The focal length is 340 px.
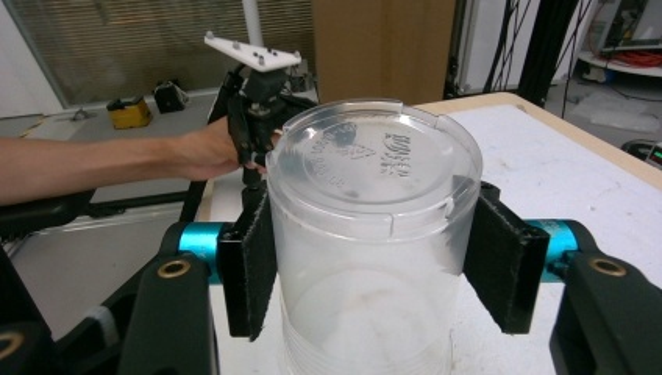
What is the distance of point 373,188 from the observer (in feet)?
0.253

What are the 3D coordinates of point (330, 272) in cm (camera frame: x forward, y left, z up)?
(8.0, 0.0, -2.0)

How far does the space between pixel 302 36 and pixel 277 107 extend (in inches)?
80.82

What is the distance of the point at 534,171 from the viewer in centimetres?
42.6

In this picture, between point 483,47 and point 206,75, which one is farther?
point 206,75

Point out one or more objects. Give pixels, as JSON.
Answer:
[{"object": "clear cup", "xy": [373, 235]}]

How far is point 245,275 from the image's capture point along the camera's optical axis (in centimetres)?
7.5

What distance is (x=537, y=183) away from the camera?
404 mm

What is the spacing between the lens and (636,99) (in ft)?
6.839

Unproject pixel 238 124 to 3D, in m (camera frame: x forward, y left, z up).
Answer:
(0.328, 0.089, 0.061)

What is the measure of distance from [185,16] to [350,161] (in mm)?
2311

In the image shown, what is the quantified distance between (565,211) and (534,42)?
114.0 cm

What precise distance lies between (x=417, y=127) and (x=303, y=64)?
2291 millimetres

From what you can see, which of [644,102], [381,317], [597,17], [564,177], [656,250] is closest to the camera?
[381,317]

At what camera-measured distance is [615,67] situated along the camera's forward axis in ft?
7.250

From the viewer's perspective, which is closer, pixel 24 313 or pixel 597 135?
pixel 24 313

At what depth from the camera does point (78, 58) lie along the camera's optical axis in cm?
196.1

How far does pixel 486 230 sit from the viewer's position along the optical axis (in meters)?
0.086
